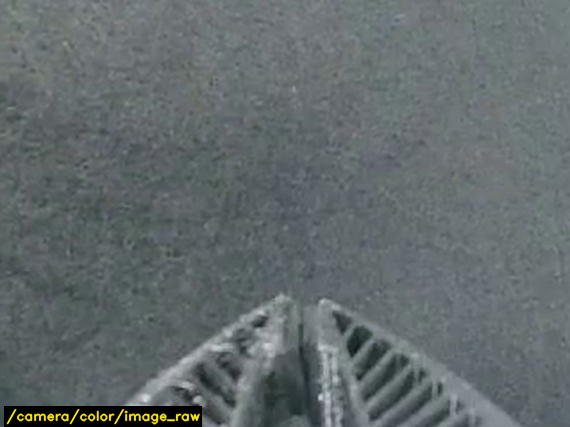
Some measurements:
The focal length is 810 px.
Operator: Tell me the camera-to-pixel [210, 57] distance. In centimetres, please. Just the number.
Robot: 24.9
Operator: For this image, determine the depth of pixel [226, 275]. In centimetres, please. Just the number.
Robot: 21.8
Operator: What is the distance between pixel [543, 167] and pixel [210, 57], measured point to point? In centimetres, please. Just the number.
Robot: 10.9
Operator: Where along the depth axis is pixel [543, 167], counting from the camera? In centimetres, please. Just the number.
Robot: 24.9
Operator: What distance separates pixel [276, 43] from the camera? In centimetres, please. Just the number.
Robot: 25.5
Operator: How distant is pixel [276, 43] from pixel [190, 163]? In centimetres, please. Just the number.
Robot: 5.1
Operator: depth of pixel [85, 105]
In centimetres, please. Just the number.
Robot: 23.5
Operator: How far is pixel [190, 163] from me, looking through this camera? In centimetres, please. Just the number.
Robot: 23.1
